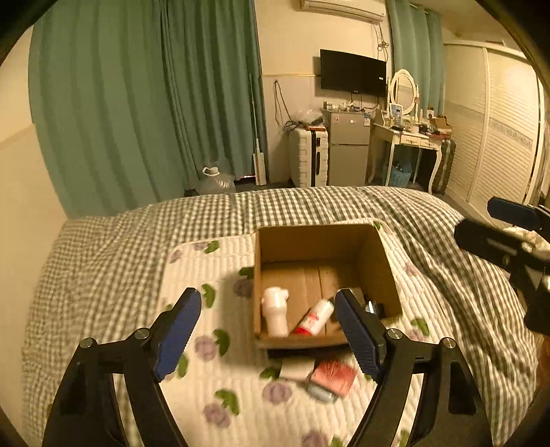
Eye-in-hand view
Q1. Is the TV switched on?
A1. No, its screen is dark

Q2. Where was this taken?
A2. In a bedroom

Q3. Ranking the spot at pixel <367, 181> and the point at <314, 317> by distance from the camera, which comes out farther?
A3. That's the spot at pixel <367, 181>.

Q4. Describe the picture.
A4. Black gripper fingers are in front of an open cardboard box holding a few bottles on a bed, with green curtains, a TV and a dressing table behind.

